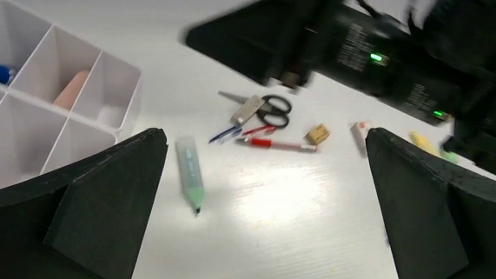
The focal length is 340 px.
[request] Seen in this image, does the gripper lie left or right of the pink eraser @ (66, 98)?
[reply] right
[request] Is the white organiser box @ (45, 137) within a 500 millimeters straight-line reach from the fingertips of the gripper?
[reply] Yep
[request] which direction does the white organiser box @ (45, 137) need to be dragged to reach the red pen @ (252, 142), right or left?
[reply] right
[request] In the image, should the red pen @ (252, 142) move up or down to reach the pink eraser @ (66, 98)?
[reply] up
